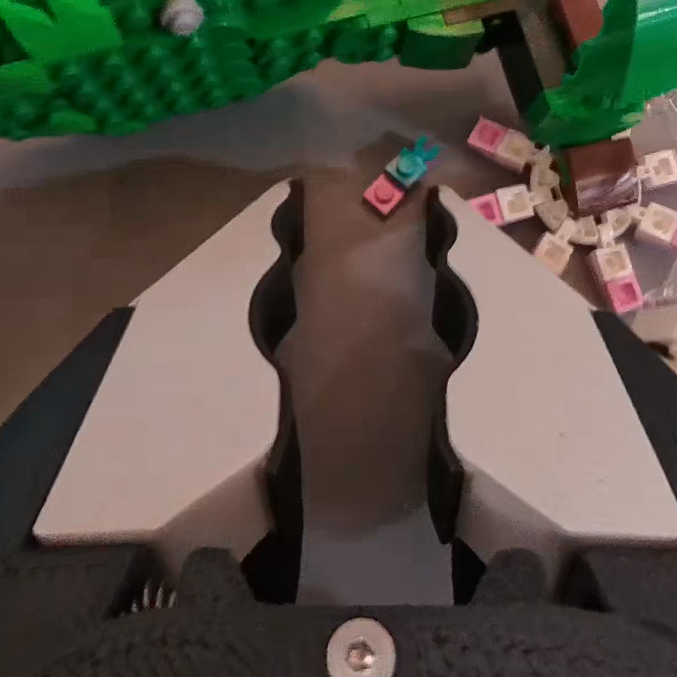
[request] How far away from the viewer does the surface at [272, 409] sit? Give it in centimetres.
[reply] 8.1 cm
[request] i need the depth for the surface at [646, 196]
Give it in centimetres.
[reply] 14.9 cm
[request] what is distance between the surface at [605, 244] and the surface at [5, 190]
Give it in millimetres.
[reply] 153 mm
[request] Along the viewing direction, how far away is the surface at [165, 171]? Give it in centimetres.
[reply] 15.4 cm
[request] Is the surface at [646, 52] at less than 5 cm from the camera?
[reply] no
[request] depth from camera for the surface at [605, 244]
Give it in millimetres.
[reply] 142 mm
